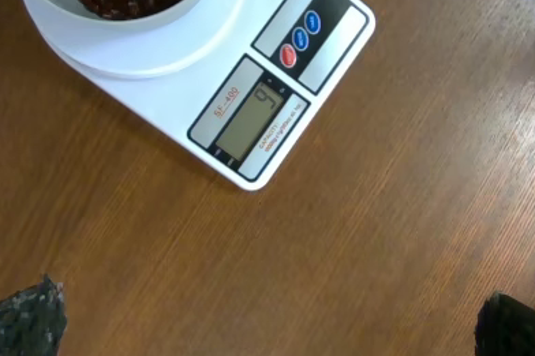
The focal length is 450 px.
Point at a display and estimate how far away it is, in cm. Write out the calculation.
Position in the image: (259, 108)
Endpoints: (227, 151), (272, 90)
Apparent size = √((272 - 227)² + (151 - 90)²) = 76 px
Actual size ≈ 5.1 cm
Depth = focal length × actual size / apparent size = 450 × 5.1 / 76 = 30.2 cm
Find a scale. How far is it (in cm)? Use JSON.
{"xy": [227, 77], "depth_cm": 29.3}
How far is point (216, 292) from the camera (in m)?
0.31
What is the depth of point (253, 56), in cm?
29.6
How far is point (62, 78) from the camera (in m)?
0.31
